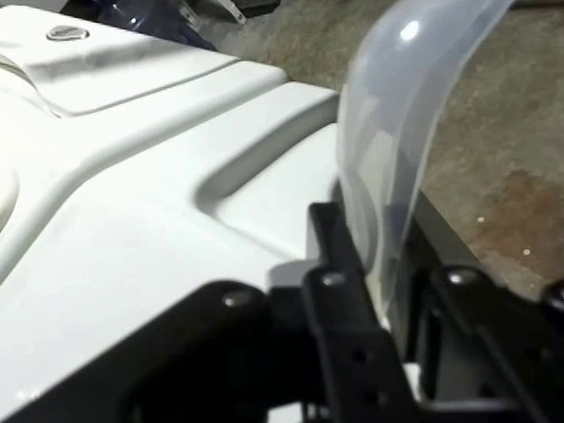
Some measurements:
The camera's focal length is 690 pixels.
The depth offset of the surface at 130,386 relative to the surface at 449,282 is -32 mm.
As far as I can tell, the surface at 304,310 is 125 mm from the camera.
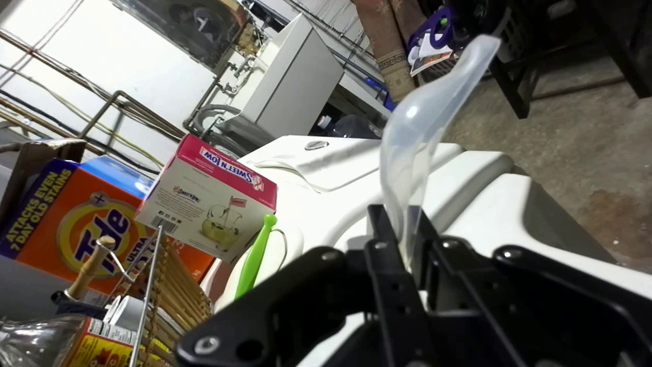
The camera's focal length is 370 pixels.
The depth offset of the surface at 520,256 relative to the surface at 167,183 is -353 mm.
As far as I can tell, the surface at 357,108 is 2249 mm from the camera.
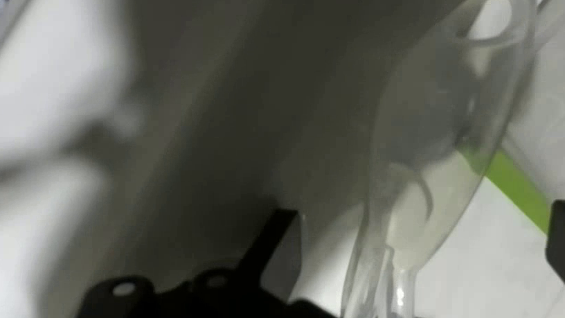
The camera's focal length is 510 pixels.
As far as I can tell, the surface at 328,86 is 157 mm from the camera.
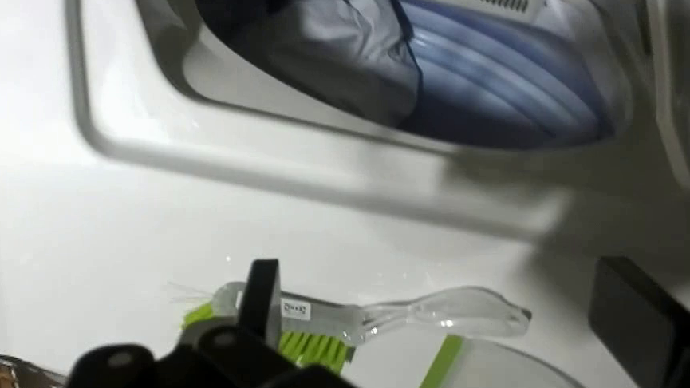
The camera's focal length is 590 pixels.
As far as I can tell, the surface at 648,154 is 479 mm from the camera.
